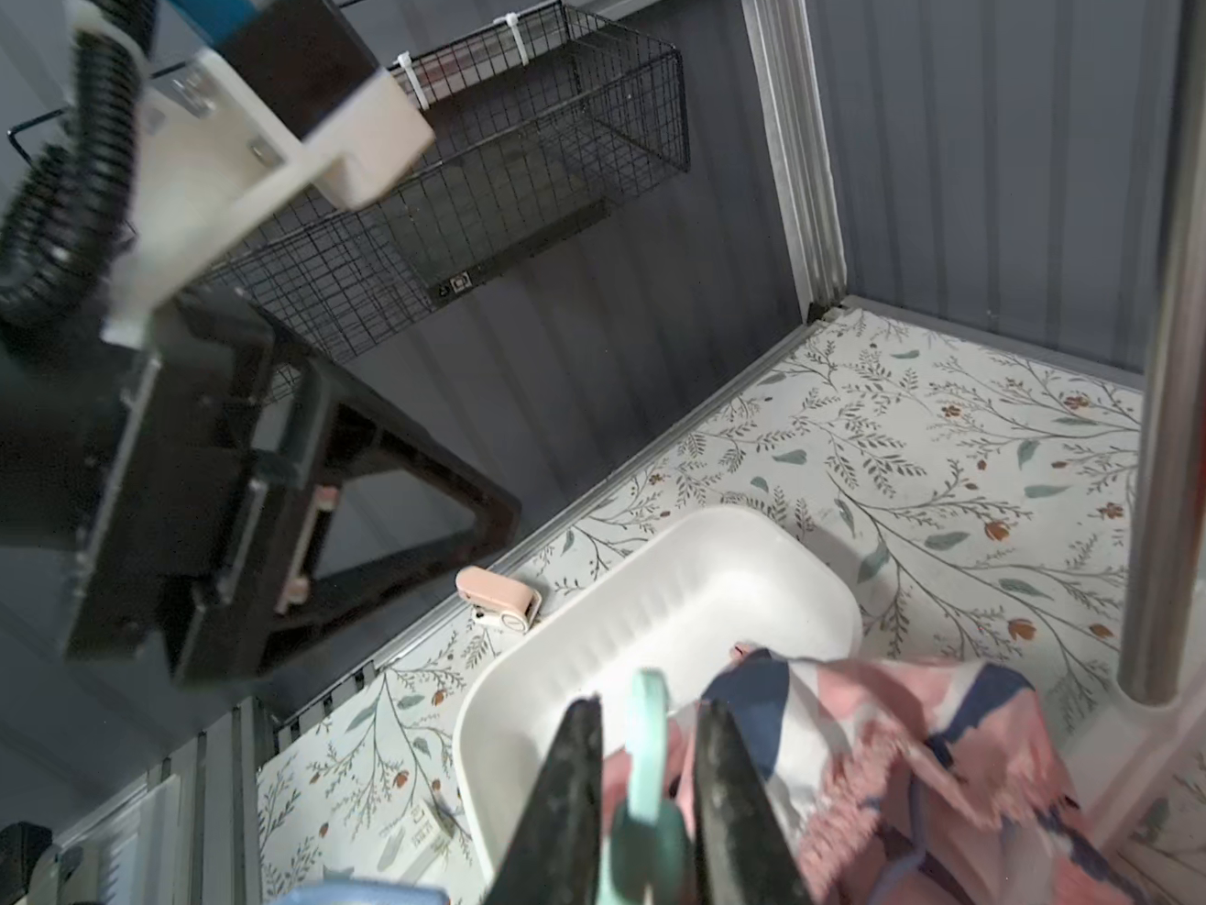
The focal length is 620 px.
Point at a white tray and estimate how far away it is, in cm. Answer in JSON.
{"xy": [723, 584], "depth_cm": 46.6}
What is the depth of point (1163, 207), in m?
0.180
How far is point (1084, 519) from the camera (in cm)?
42.8
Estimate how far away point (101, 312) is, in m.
0.128
